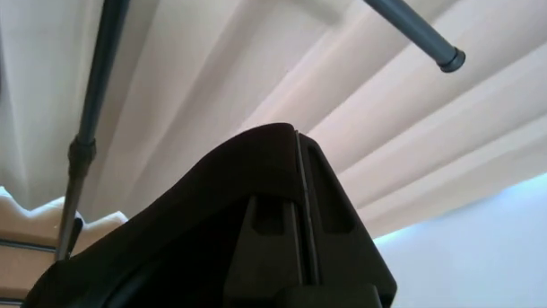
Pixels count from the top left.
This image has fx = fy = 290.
How far away from the viewer does the spot at column 10, row 246 sit?
[A] 0.09 m
[B] 0.95 m
[C] 0.44 m
[D] 0.20 m
-> B
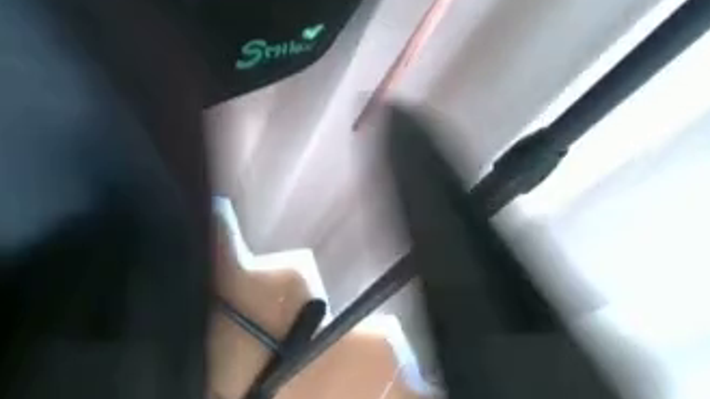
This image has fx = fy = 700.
How far away from the viewer does the spot at column 320, row 277 sit?
[A] 1.37 m
[B] 0.72 m
[C] 0.38 m
-> A
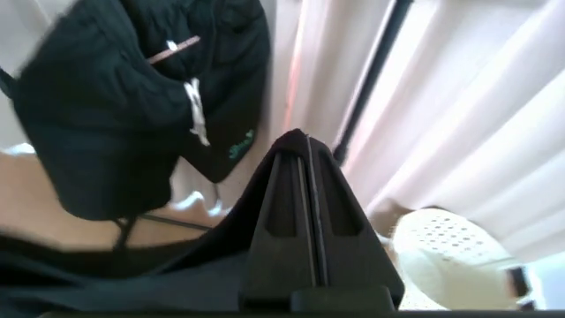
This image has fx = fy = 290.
How far away from the viewer does the spot at column 489, row 185 sit?
[A] 0.50 m
[B] 0.95 m
[C] 1.80 m
-> B
